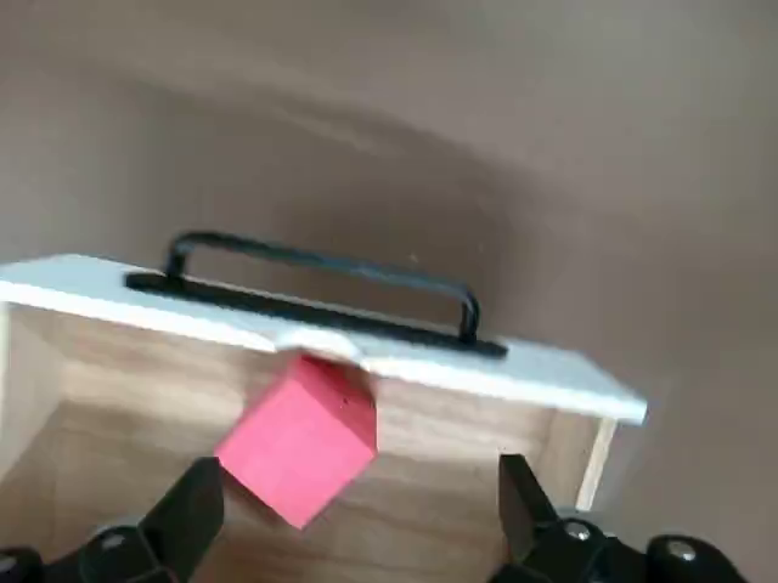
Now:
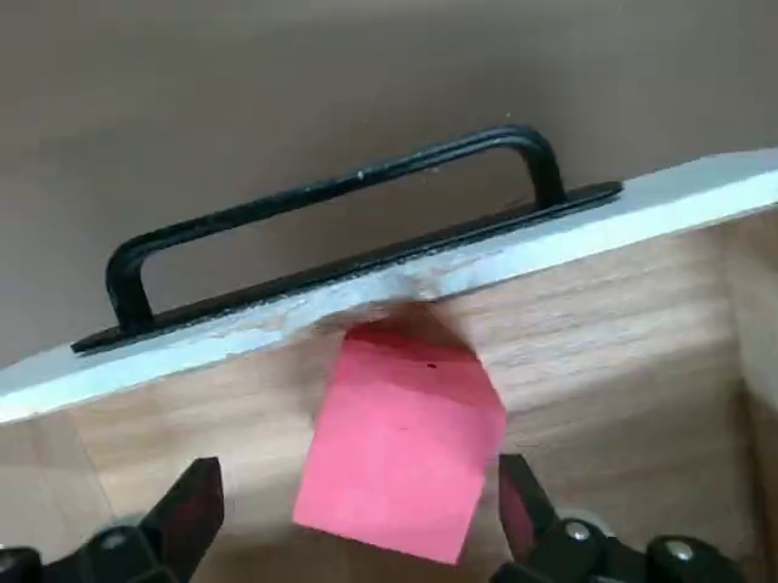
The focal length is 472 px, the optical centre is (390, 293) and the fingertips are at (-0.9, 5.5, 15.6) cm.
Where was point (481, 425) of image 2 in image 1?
[357, 452]
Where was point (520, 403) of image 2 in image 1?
[387, 450]
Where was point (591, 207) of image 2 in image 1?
[487, 358]
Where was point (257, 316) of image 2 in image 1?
[261, 325]
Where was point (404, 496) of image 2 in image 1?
[294, 476]
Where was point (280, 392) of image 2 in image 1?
[236, 369]
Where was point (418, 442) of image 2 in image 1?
[316, 445]
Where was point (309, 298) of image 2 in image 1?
[297, 329]
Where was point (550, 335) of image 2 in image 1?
[428, 416]
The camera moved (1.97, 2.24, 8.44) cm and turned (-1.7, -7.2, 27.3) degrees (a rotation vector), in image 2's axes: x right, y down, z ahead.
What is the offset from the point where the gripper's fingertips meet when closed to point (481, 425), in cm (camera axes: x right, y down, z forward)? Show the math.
In image 1: (357, 452)
Lens distortion: small
With the camera's turn undone = (357, 452) rotated by (1.7, 7.2, -27.3) degrees = (488, 422)
Parallax in x = 488 - 481 = 7 px, too small to triangulate
Depth ≈ 15.0 cm
Right of the camera = (x - centre x) * depth / focal length = (481 - 390) * 15.0 / 472 = 2.9 cm
Down from the camera = (y - centre y) * depth / focal length = (425 - 293) * 15.0 / 472 = 4.2 cm
Offset = (right, down, depth) - fingertips = (2.9, 4.2, 15.0) - (-0.9, 5.5, 15.6) = (3.8, -1.3, -0.6) cm
Would the fingertips close on that exact spot? maybe
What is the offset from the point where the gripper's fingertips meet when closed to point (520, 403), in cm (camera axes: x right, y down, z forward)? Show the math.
In image 1: (387, 450)
Lens distortion: small
With the camera's turn undone = (387, 450) rotated by (1.7, 7.2, -27.3) degrees = (514, 407)
Parallax in x = 514 - 520 = -6 px, too small to triangulate
Depth ≈ 21.3 cm
Right of the camera = (x - centre x) * depth / focal length = (520 - 390) * 21.3 / 472 = 5.9 cm
Down from the camera = (y - centre y) * depth / focal length = (403 - 293) * 21.3 / 472 = 5.0 cm
Offset = (right, down, depth) - fingertips = (5.9, 5.0, 21.3) - (-0.9, 5.5, 15.6) = (6.8, -0.5, 5.7) cm
Would the fingertips close on that exact spot? no
